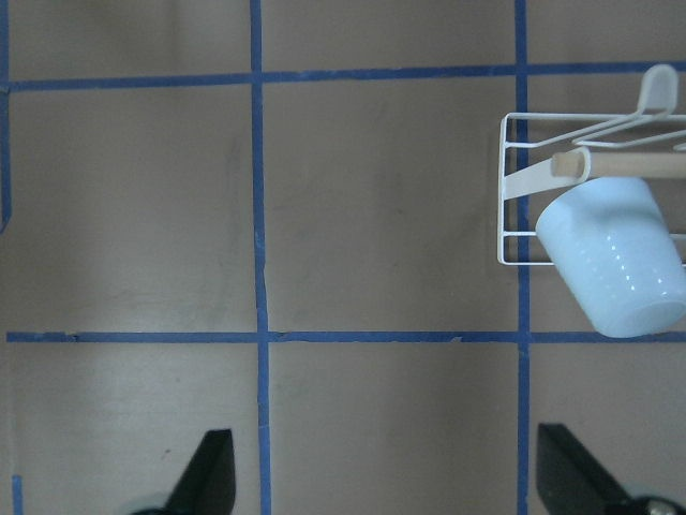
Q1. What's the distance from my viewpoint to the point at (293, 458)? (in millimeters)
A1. Somewhere near 467 mm.

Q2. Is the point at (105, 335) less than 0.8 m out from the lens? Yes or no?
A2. yes

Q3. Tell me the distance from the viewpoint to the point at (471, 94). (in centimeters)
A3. That's 44.3 cm.

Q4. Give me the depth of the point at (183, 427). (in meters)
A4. 0.472 m from the camera.

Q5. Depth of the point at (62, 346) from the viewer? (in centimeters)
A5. Looks like 47.6 cm.

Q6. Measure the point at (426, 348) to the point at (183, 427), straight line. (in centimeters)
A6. About 24.0 cm apart.

